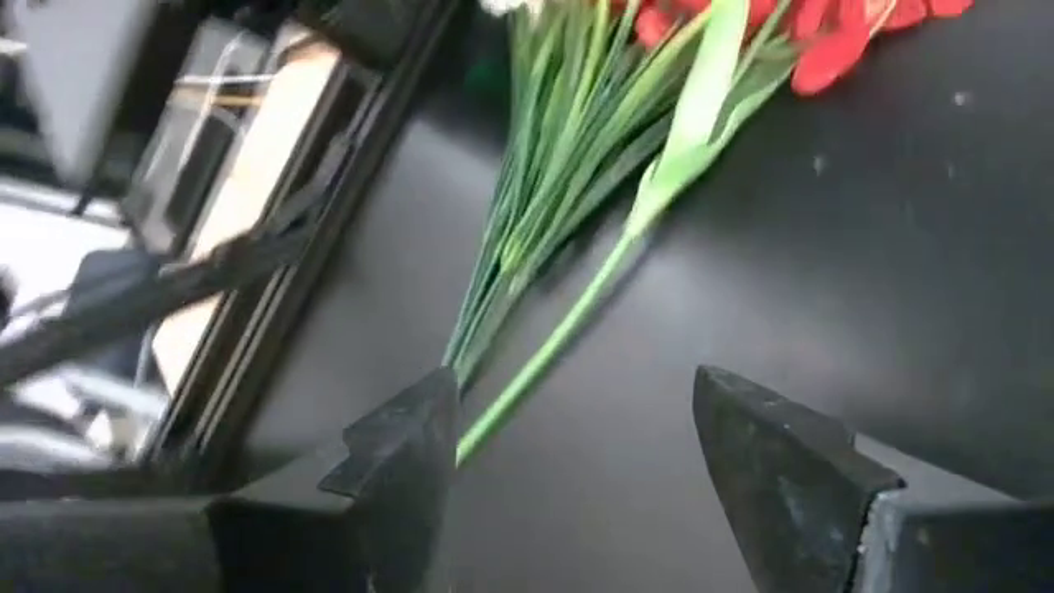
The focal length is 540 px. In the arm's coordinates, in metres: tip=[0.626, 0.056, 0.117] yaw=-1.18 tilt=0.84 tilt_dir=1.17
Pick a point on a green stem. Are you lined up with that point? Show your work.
Green stem: pixel (488, 425)
Going straight down, the gripper lands at: (754, 396)
Gap right in the image ~ -0.126 m
Gap up in the image ~ -0.013 m
Image right, in the arm's axes = (cos(yaw), sin(yaw)) = (cos(-1.18), sin(-1.18)) = (0.381, -0.925)
Image up, in the arm's axes = (-sin(yaw), cos(yaw)) = (0.925, 0.381)
Move = gap right * image right + gap up * image up = -0.126 * (0.381, -0.925) + (-0.013) * (0.925, 0.381) = (-0.060, 0.112) m
Target = tip + move = (0.626, 0.056) + (-0.060, 0.112) = (0.566, 0.168) m
Distance to move = sqrt((-0.060)**2 + 0.112**2) = 0.127 m
Lined up (within 0.02 m)? 0.127 >= 0.02, so no
